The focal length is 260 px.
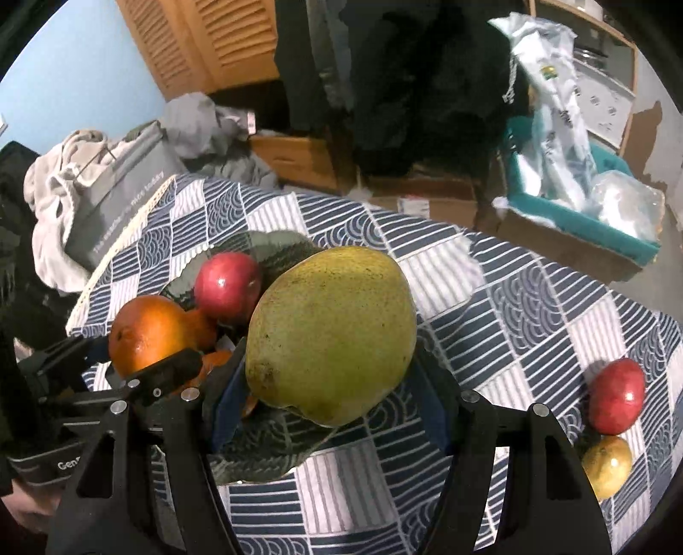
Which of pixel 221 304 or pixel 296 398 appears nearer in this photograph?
pixel 296 398

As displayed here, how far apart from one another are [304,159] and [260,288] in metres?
0.62

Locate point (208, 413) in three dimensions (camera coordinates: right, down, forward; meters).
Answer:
(-0.037, 0.041, 0.065)

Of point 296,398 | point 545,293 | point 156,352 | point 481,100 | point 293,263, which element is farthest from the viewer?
point 481,100

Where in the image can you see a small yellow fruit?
[606,465]

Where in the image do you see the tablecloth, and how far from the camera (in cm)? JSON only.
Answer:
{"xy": [533, 299], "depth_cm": 19.3}

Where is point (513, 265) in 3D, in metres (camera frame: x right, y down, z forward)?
(0.176, -0.010, 0.209)

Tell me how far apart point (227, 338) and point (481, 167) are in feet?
2.04

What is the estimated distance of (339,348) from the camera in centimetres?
8.2

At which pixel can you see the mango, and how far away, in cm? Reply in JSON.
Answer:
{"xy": [331, 333], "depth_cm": 8.3}

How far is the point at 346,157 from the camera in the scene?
0.74 m

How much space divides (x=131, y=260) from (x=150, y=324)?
0.34m

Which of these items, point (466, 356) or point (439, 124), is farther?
point (439, 124)

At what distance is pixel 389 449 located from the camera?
6.09 inches

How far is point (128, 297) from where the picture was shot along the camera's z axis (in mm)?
331

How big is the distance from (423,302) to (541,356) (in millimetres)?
129

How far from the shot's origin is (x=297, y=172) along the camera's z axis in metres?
0.82

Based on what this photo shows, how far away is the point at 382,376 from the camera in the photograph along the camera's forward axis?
87 mm

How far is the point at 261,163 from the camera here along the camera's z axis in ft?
2.74

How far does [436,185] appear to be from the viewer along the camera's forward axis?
60.2 cm
